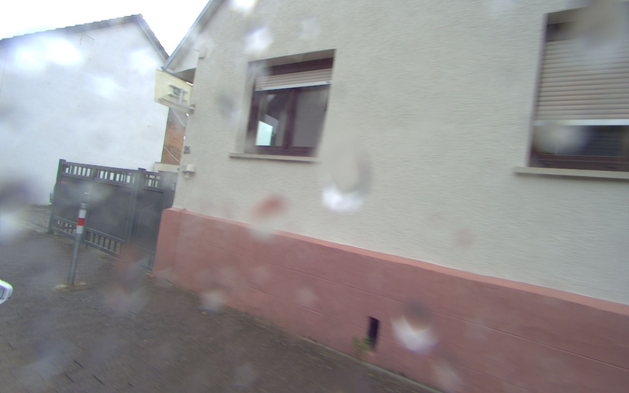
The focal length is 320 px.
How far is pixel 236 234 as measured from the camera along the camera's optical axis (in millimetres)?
4307

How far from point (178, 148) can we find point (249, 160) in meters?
17.4

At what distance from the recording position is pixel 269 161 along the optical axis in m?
4.27

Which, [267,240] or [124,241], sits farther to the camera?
[124,241]

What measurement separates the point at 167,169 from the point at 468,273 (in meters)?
16.0

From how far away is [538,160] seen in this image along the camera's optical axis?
9.37 ft

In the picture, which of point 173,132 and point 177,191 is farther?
point 173,132

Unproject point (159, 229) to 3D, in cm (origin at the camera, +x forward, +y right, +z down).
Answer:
(523, -253, 38)

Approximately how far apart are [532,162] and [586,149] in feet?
11.5

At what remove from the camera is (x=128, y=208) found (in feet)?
19.5

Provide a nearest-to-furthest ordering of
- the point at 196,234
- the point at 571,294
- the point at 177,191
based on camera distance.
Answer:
the point at 571,294
the point at 196,234
the point at 177,191

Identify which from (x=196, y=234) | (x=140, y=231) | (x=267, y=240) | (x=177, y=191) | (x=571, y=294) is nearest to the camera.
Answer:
(x=571, y=294)

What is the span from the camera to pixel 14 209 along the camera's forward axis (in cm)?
1236

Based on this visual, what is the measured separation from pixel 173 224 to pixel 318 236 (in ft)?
8.62

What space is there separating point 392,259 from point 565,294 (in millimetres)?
1396

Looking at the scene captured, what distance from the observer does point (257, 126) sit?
4.86 meters

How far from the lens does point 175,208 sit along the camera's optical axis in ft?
36.1

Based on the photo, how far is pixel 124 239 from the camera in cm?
586

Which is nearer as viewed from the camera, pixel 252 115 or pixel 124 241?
pixel 252 115

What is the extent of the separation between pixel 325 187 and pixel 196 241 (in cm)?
219

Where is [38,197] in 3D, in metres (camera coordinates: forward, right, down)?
(13.05, -11.19, -0.28)

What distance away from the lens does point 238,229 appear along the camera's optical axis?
169 inches

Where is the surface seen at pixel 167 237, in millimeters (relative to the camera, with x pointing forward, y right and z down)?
(5126, -2351, 489)
